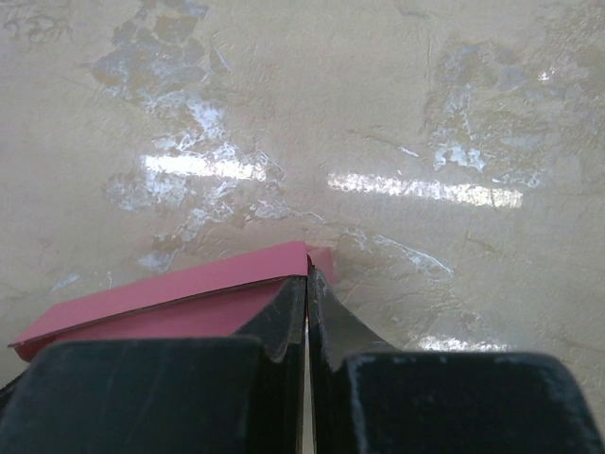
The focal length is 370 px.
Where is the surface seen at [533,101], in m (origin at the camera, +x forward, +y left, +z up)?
(0.216, -0.131, 0.077)

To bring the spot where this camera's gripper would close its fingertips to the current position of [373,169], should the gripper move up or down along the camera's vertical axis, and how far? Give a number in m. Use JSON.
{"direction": "up", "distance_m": 0.056}

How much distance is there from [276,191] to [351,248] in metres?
0.06

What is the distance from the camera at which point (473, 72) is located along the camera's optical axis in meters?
0.22

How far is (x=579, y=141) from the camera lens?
0.21 metres

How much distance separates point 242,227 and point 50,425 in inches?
8.34

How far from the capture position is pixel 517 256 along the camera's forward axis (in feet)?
0.71

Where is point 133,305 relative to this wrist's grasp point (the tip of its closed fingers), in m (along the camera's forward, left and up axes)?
(0.011, 0.075, -0.013)

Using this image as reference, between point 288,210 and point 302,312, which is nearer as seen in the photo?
point 302,312

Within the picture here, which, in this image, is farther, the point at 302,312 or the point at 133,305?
the point at 133,305

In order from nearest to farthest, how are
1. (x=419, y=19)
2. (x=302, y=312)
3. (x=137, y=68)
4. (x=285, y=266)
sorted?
(x=302, y=312) < (x=285, y=266) < (x=419, y=19) < (x=137, y=68)

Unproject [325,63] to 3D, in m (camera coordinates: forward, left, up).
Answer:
(0.233, -0.010, 0.106)

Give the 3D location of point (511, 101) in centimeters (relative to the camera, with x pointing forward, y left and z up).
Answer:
(21.7, -11.9, 7.7)

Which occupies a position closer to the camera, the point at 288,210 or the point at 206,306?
the point at 206,306

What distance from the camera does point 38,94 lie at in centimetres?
26.0

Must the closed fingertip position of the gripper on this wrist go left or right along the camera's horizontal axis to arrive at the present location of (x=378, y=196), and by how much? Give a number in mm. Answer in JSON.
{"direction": "right", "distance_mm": 43}

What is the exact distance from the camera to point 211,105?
0.796ft

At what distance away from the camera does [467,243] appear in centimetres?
22.1

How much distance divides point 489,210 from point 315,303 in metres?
0.16

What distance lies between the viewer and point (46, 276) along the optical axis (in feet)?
0.85

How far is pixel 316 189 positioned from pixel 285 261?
96 mm

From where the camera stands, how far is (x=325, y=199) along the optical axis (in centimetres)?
23.2

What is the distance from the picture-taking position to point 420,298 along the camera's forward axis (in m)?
0.22

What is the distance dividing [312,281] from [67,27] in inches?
10.51

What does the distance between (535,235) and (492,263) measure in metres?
0.03

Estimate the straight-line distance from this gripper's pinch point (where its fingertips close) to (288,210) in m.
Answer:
0.09

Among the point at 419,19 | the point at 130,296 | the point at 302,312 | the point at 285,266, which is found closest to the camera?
the point at 302,312
